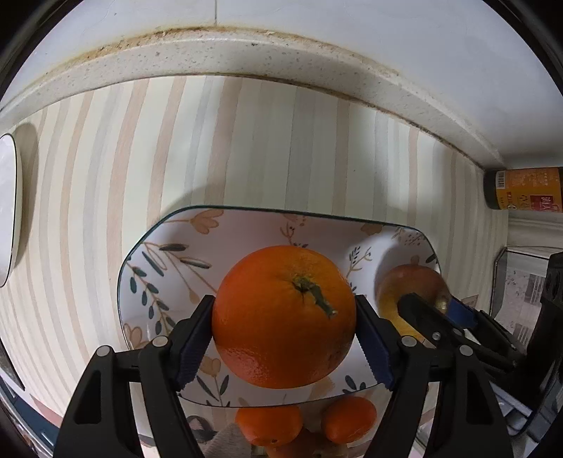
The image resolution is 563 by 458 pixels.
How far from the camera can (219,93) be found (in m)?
0.135

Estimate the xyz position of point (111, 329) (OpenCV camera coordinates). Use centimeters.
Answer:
(-15.1, 8.0, 13.4)

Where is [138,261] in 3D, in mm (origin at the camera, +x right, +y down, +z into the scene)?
(-91, 14, 114)

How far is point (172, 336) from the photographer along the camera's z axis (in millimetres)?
74

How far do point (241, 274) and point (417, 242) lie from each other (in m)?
0.151

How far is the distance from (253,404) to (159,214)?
6.61 inches

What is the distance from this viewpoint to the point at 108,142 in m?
0.118

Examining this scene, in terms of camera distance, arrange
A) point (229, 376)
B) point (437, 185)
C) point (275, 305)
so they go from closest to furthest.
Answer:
1. point (275, 305)
2. point (229, 376)
3. point (437, 185)

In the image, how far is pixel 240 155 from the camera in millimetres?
145

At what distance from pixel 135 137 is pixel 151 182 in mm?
41

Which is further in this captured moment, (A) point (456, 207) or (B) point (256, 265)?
(A) point (456, 207)

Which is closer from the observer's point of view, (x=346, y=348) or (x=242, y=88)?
(x=346, y=348)

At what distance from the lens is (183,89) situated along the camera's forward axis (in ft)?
0.418

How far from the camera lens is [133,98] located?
11.8 centimetres

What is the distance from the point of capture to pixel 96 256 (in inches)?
4.98

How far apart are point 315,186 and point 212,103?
10.3cm

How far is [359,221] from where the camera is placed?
141 mm
